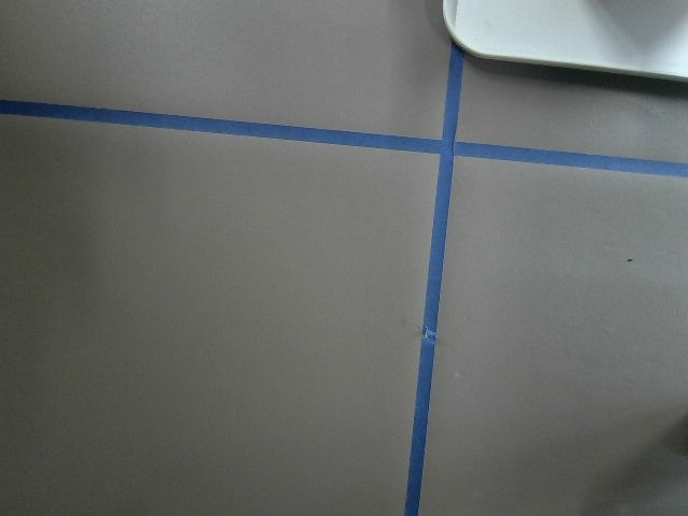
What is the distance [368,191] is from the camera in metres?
0.356

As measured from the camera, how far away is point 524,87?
13.93 inches

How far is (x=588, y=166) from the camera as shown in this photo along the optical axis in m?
0.354

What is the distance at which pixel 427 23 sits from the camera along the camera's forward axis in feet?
1.159

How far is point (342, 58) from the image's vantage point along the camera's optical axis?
1.164ft

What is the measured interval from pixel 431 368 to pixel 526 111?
19.4cm

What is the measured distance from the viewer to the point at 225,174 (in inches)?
14.08

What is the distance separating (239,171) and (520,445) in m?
0.281

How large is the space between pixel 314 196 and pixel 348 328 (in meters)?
0.098

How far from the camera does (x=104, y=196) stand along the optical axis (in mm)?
359

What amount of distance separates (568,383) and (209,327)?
0.260 metres

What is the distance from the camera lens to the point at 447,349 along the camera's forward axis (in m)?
0.357

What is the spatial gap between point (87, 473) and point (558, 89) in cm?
43.6

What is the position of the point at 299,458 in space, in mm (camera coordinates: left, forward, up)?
(33, 360, -142)

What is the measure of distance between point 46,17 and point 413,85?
0.879 feet

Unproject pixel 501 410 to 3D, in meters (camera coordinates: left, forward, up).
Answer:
(-0.112, 0.358, -0.107)

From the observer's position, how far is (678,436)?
1.168ft

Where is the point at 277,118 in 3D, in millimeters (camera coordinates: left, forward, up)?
(48, 357, 101)
